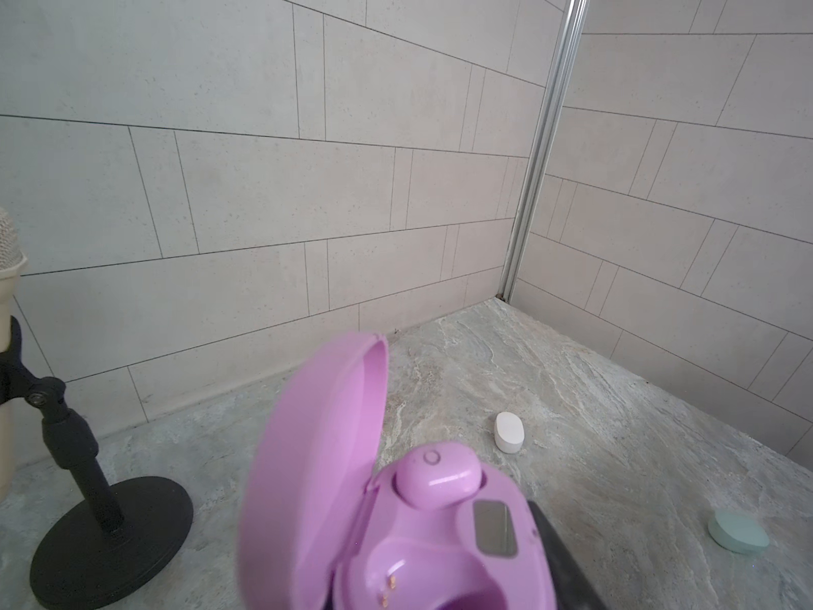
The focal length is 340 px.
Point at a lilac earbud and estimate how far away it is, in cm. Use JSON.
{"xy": [438, 473], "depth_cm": 8.3}
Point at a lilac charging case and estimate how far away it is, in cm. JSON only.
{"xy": [333, 532], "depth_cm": 7.2}
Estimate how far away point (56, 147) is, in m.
0.32
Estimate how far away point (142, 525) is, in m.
0.33
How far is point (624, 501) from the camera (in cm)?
45.5
